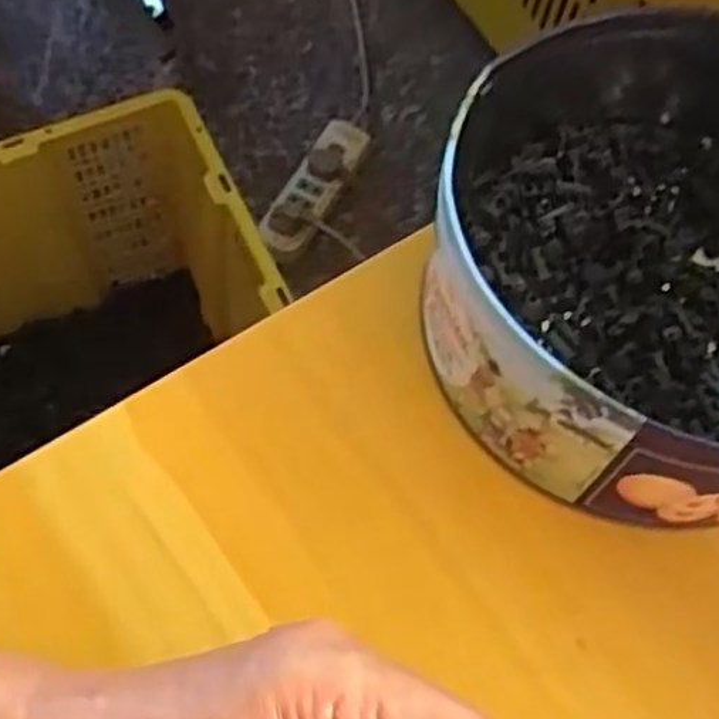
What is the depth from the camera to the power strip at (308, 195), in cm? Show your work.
Opposite edges: (359, 126), (273, 252)
True span parallel to the image plane ≈ 17.5 cm
Span in the image = √((359 - 273)² + (252 - 126)²) = 153 px
Focal length ≈ 900 px
Distance from the camera = focal length · true span / span in the image = 900 · 17.5 / 153 = 102.9 cm
